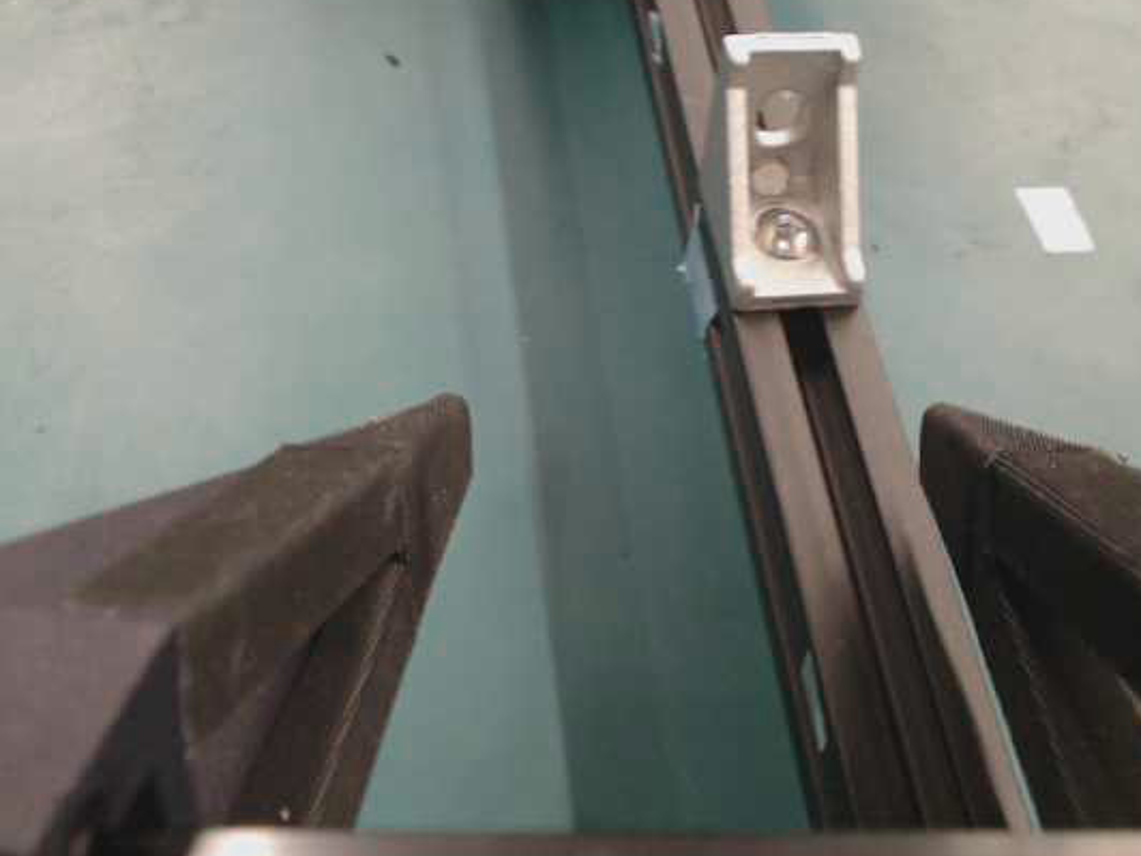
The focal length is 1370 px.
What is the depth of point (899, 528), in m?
0.170
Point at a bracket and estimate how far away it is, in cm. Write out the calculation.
Pixel: (792, 170)
Edge pixels: (780, 32), (786, 309)
Size in pixels = √((786 - 780)² + (309 - 32)²) = 277 px
True size ≈ 3.8 cm
Depth = focal length · true size / size in pixels = 1370 · 3.8 / 277 = 18.8 cm
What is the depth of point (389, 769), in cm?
18.3
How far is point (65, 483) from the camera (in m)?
0.206
